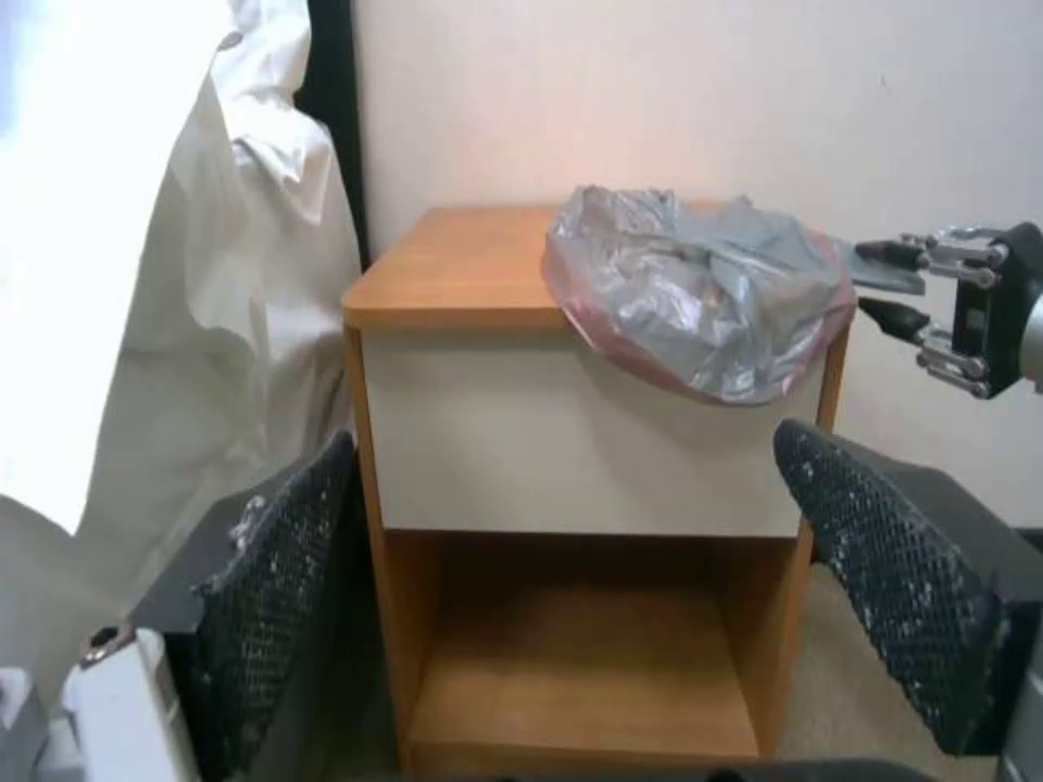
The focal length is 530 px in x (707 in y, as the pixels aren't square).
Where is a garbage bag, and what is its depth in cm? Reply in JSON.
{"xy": [715, 302], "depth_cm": 38.2}
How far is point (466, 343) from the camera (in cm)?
43.5
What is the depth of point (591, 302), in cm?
39.0
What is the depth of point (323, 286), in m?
0.54
